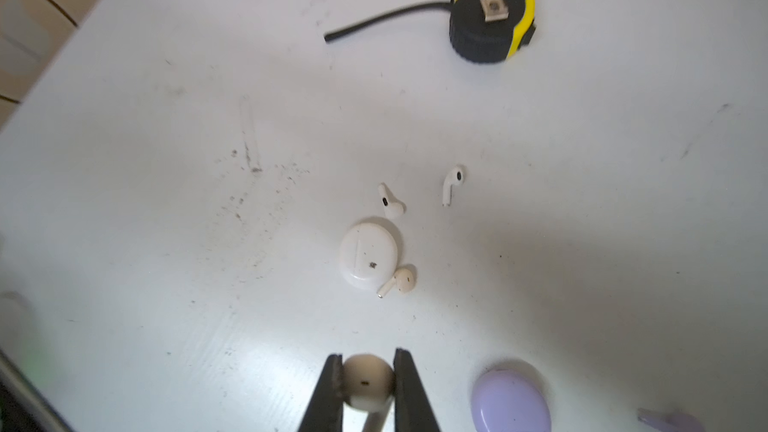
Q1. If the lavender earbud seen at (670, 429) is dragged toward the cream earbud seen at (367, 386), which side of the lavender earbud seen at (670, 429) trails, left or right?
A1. right

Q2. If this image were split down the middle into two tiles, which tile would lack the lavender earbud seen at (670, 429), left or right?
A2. left

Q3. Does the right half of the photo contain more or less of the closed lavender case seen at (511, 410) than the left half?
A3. more

